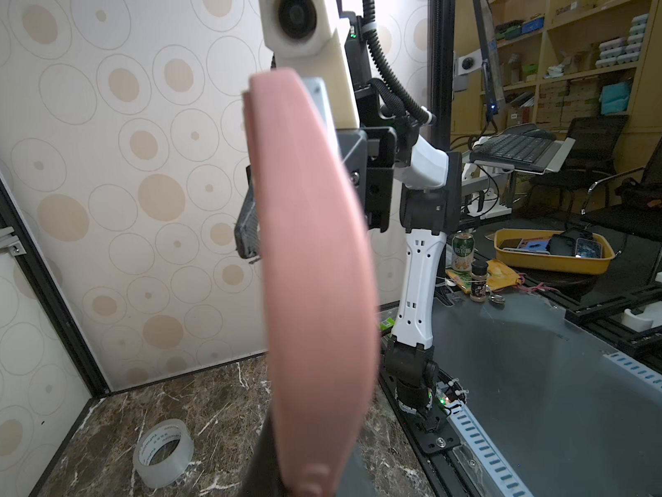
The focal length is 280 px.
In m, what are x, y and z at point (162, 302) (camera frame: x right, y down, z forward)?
(-0.453, 0.135, 0.702)

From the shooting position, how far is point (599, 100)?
2949mm

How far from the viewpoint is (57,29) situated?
48.2 cm

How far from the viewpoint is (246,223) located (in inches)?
4.90

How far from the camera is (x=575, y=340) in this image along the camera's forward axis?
2.264ft

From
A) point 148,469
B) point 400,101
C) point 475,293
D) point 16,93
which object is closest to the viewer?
point 400,101

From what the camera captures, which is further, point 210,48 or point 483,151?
point 483,151

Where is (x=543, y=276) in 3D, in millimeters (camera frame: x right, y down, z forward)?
(786, 99, 1127)

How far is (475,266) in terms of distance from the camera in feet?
2.686

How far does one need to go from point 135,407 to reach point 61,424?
0.169m

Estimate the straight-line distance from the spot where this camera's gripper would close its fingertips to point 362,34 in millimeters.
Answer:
251

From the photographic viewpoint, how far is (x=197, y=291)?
717 mm

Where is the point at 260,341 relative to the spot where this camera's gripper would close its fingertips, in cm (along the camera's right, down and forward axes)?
(-20.6, 21.0, 72.2)

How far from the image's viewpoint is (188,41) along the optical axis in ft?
1.786

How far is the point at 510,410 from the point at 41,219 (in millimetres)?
1050

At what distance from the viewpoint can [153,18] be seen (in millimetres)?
516

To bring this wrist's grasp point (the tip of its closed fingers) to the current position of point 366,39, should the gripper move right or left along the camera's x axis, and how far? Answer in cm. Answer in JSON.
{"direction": "right", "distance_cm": 3.8}

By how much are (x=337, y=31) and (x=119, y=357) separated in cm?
91.3

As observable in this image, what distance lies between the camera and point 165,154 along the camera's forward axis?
0.596 meters

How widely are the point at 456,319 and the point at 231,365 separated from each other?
24.28 inches

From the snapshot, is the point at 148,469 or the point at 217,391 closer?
the point at 148,469

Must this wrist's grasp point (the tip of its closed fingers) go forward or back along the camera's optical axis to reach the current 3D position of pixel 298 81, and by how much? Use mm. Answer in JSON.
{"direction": "back", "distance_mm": 28}

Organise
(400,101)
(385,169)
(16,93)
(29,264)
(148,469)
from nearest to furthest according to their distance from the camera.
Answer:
(385,169) → (400,101) → (148,469) → (16,93) → (29,264)

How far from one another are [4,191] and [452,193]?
90.4 cm

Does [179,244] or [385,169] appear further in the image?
[179,244]

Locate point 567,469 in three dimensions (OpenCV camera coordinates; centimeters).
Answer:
(35.9, 31.7, 46.5)

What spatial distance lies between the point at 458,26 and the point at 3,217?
113.1 centimetres
